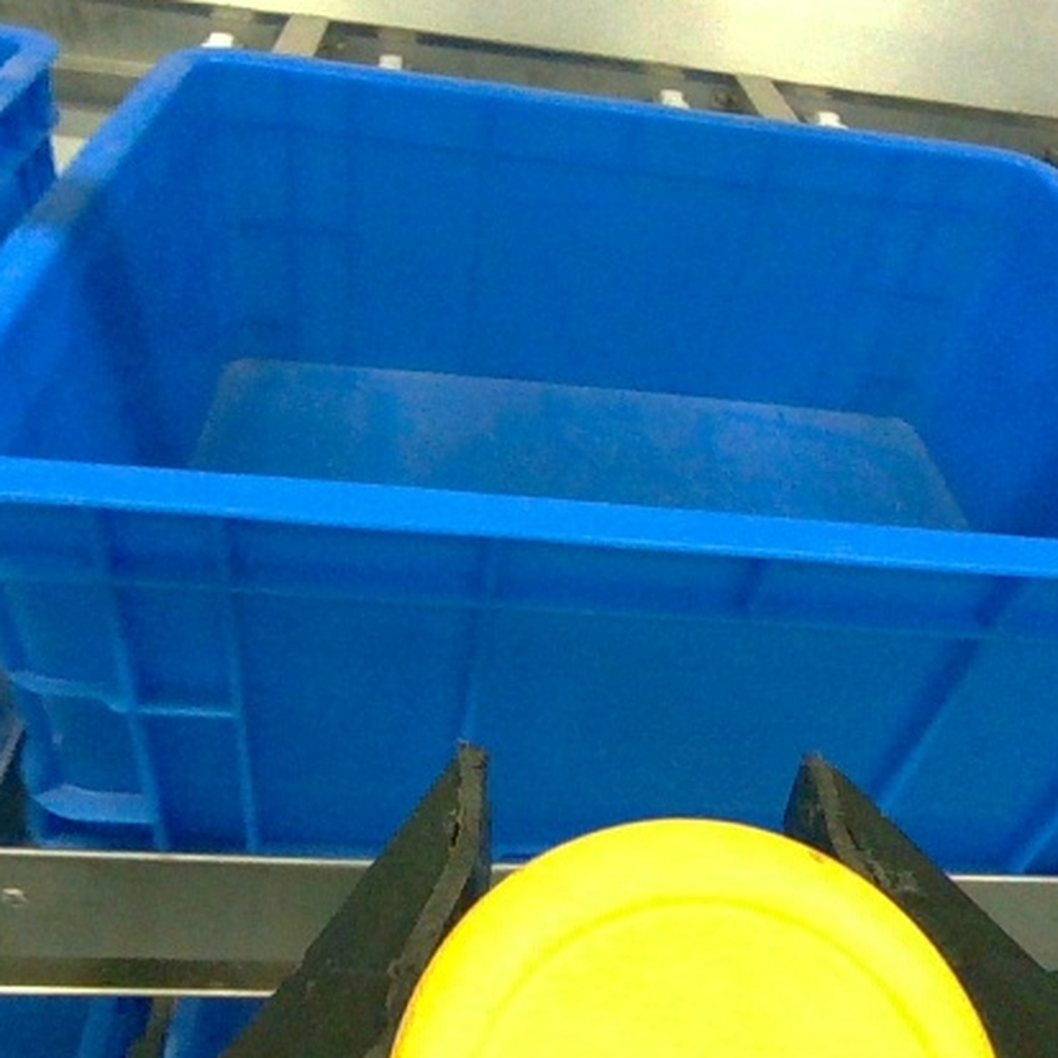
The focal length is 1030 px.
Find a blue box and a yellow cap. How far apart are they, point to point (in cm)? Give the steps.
Blue box: at (639, 447), depth: about 54.1 cm
Yellow cap: at (695, 984), depth: about 6.6 cm
Gap in the image plane: about 9.8 cm
Depth gap = 54.1 - 6.6 = 47.5 cm
Straight-line distance = sqrt(gap in the image plane^2 + depth gap^2) = sqrt(9.8^2 + 47.5^2) = 48.5 cm
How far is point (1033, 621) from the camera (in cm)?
27.0
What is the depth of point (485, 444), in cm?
52.4
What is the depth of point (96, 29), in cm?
97.5
